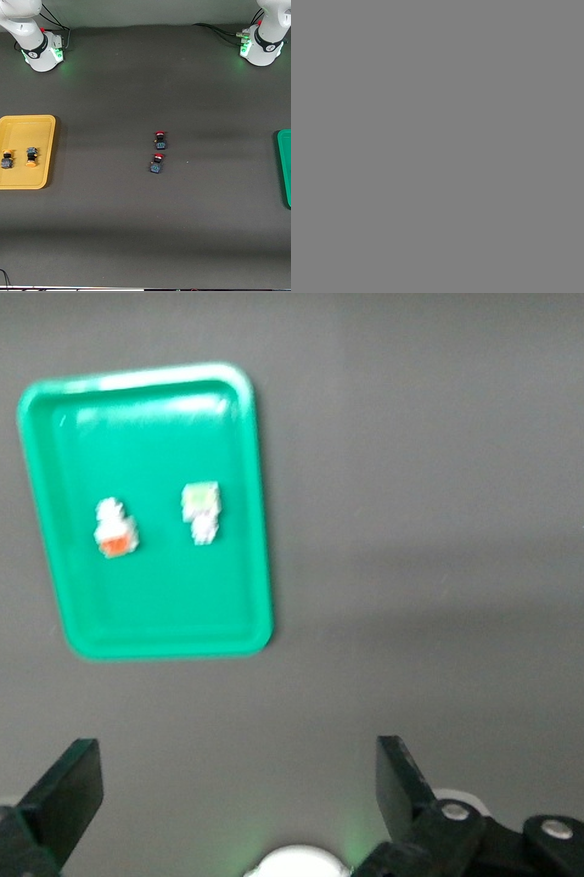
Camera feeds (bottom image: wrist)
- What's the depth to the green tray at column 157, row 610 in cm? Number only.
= 60.3
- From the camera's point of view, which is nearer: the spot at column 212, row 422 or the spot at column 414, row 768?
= spot at column 414, row 768
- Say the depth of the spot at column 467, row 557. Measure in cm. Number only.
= 56.6
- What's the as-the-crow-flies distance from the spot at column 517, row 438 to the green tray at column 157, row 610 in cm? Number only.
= 46.9
